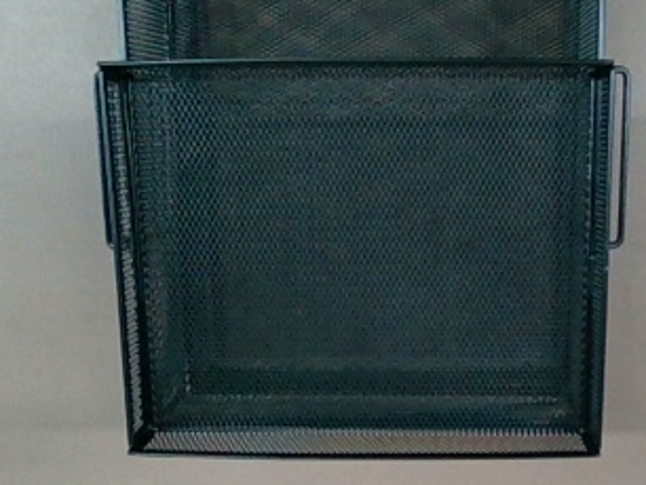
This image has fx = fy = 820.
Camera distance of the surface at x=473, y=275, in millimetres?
538 millimetres
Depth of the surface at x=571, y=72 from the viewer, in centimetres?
39 centimetres
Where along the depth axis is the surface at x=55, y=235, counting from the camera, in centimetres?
59 centimetres
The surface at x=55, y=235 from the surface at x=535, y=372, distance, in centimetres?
34 centimetres
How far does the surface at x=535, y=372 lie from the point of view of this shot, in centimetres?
54 centimetres
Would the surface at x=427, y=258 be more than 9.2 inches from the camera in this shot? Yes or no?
Yes
